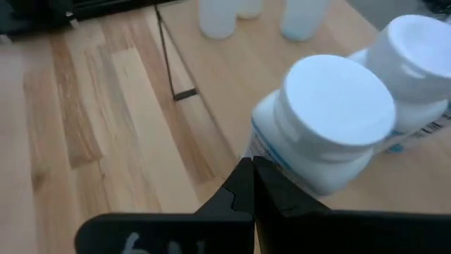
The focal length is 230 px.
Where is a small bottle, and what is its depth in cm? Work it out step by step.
Position in the image: (218, 10)
Opposite edges: (199, 19), (235, 19)
Apparent span = 235 - 199 = 36 px
Real span: about 3.2 cm
Depth = focal length * real span / apparent span = 230 * 3.2 / 36 = 20.4 cm
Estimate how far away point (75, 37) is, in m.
0.405
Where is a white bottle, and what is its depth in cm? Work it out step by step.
Position in the image: (304, 13)
Opposite edges: (282, 20), (322, 20)
Apparent span = 322 - 282 = 40 px
Real span: about 3.5 cm
Depth = focal length * real span / apparent span = 230 * 3.5 / 40 = 20.1 cm
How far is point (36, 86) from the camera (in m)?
0.348
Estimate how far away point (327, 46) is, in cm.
21.3
